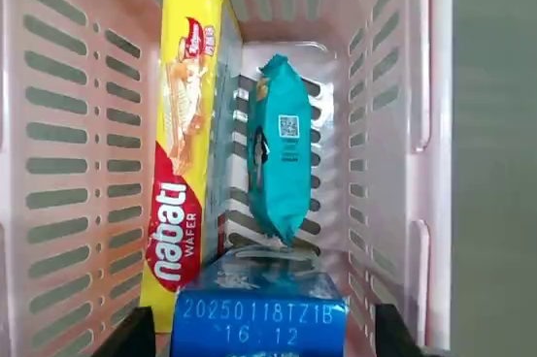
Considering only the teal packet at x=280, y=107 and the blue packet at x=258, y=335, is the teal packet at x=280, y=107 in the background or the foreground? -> The background.
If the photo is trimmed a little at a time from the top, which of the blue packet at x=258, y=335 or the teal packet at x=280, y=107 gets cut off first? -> The teal packet.
